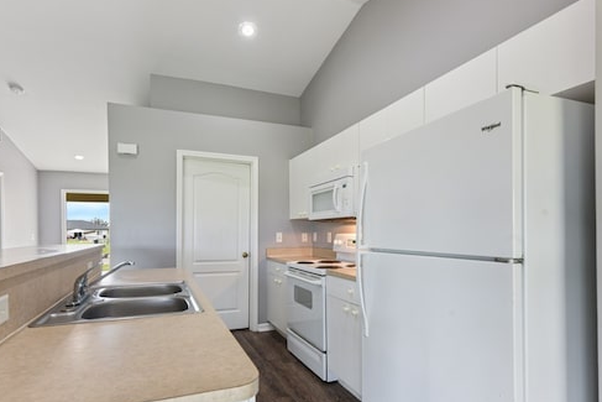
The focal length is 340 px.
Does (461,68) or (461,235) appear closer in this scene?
(461,235)

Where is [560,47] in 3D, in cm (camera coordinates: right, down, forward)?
(110, -65, 153)

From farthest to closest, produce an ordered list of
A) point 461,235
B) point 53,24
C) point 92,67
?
1. point 92,67
2. point 53,24
3. point 461,235

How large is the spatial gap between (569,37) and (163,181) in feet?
10.6

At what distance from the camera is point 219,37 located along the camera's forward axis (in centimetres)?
345

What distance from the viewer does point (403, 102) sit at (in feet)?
7.65

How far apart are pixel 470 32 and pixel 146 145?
9.59 ft

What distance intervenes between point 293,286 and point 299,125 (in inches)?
91.6

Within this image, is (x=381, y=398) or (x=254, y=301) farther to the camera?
(x=254, y=301)

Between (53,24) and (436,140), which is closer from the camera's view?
(436,140)

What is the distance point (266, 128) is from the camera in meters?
3.98

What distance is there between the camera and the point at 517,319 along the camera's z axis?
1.12 meters

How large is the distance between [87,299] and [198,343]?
2.73ft

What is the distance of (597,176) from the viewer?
1.16 meters

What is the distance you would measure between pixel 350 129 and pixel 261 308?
2.25 metres

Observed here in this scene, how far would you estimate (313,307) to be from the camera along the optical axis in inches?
106

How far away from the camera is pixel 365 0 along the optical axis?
326cm

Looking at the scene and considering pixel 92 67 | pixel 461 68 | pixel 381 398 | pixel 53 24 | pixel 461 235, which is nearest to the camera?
pixel 461 235

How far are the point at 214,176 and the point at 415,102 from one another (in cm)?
234

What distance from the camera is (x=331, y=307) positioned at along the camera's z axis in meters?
2.48

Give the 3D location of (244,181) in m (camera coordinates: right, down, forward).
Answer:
(-0.68, -0.22, 3.92)

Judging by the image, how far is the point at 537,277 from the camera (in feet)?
3.77

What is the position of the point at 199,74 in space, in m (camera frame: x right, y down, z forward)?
(-1.18, -1.45, 3.88)
